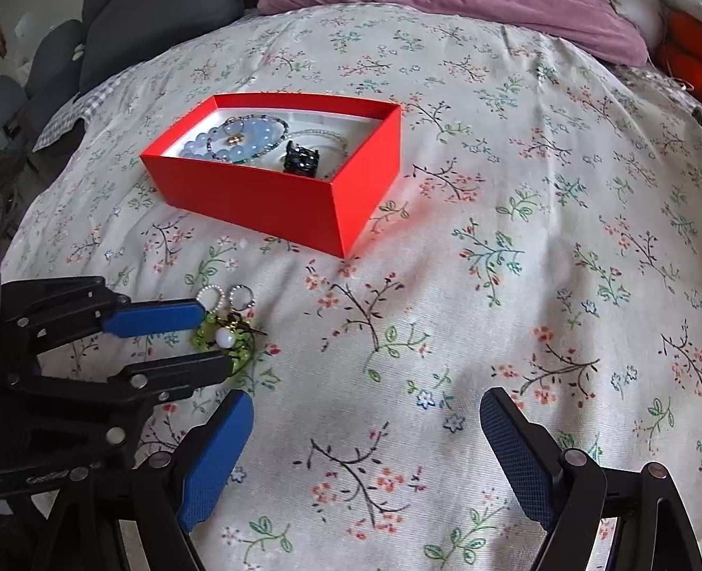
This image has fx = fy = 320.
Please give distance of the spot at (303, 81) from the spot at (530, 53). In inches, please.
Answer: 11.3
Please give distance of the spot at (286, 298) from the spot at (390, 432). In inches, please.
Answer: 3.7
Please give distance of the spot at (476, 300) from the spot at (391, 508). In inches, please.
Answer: 4.5
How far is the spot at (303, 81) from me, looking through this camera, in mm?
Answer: 319
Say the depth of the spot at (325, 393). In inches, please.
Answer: 5.8
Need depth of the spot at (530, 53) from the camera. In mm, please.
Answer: 284
